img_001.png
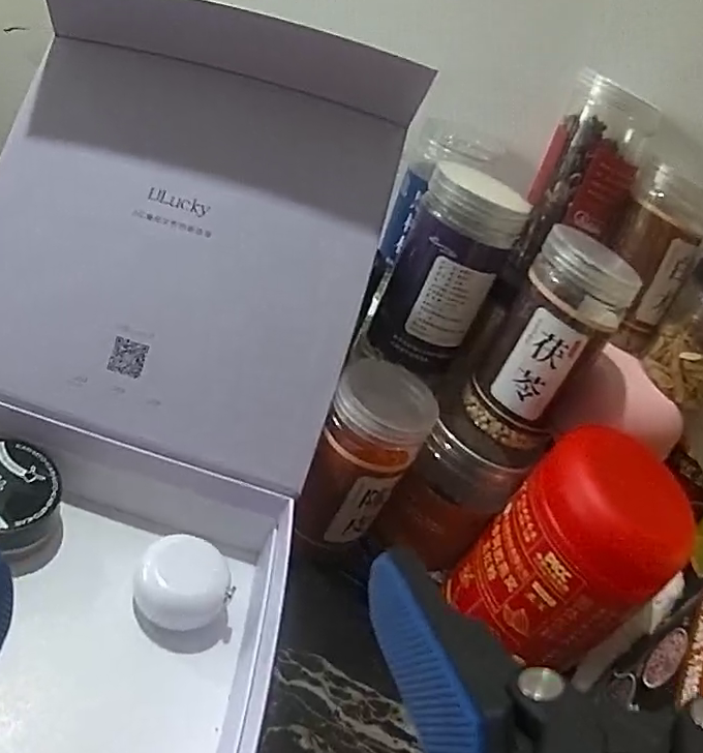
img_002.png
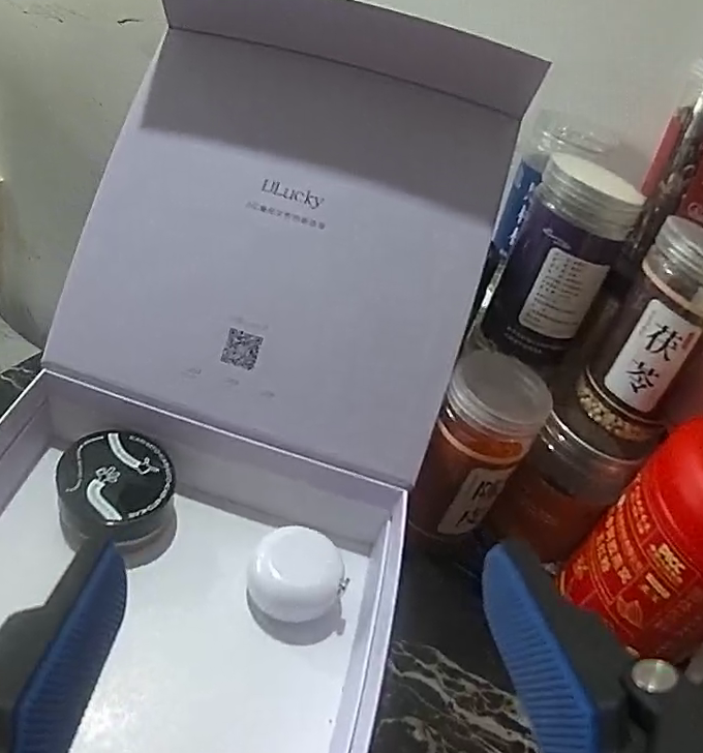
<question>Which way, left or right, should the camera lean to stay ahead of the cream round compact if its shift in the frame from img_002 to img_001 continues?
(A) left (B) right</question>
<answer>A</answer>
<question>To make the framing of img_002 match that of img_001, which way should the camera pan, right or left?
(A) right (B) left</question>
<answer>A</answer>
